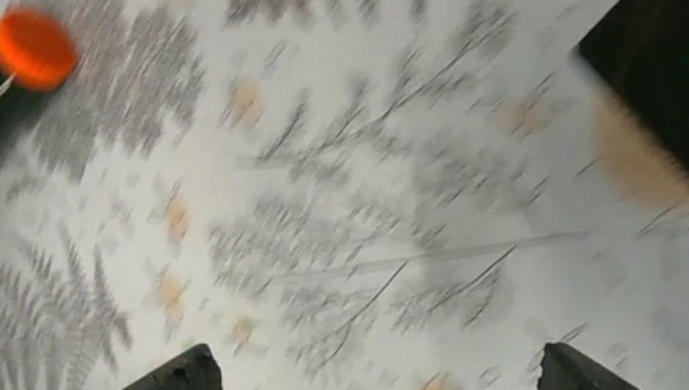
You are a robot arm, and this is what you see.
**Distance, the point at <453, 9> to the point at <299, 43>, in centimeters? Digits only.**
6.0

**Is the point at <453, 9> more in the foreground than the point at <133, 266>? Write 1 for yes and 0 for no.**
1

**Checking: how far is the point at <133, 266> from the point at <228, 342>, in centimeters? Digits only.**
6.2

